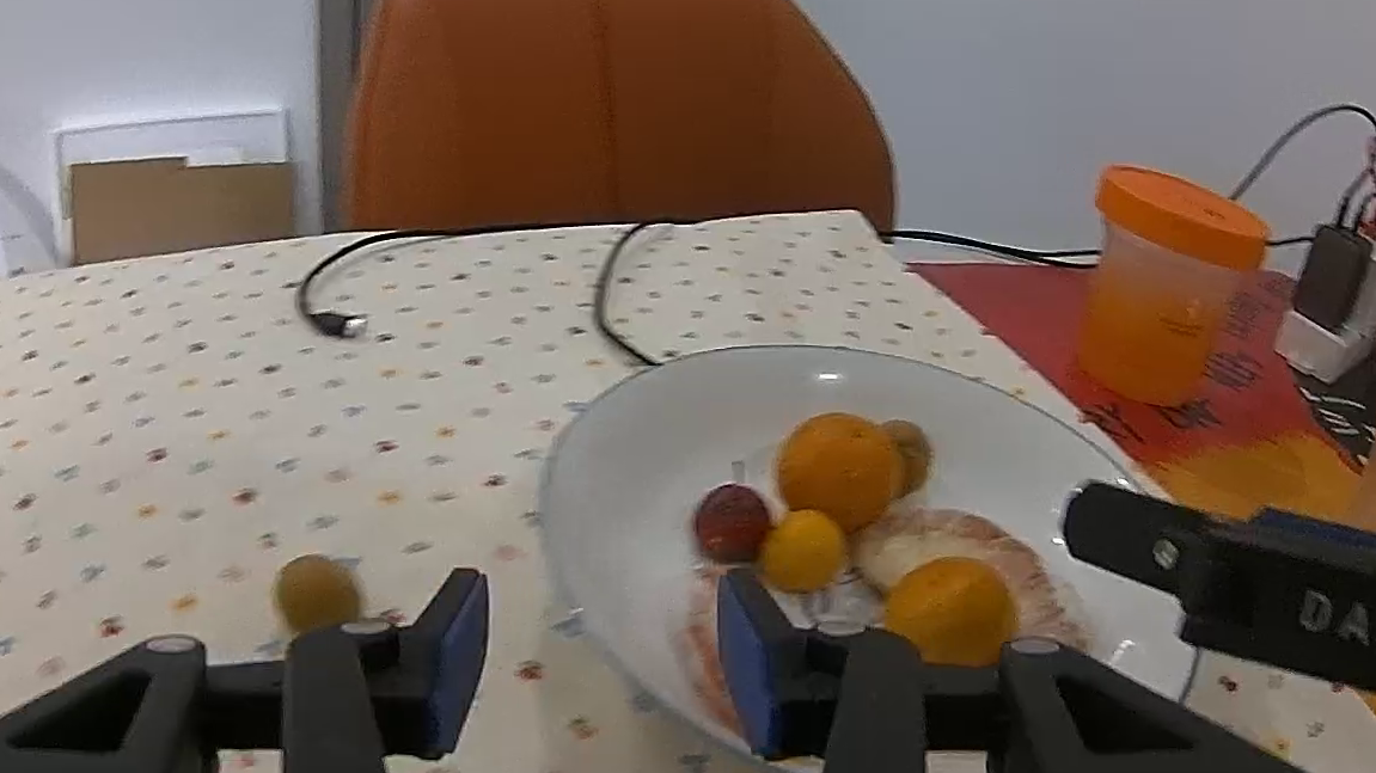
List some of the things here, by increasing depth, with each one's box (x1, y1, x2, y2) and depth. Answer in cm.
- orange fruit: [883, 557, 1017, 665]; 22.3 cm
- yellow ball: [274, 554, 362, 634]; 23.5 cm
- orange fruit: [758, 510, 846, 593]; 26.1 cm
- dark red ball: [692, 484, 772, 563]; 27.2 cm
- orange fruit: [776, 412, 904, 533]; 27.9 cm
- orange plastic jar: [1077, 165, 1267, 405]; 37.0 cm
- black power adapter: [1292, 223, 1374, 332]; 44.7 cm
- brown cardboard box: [68, 158, 296, 264]; 147.1 cm

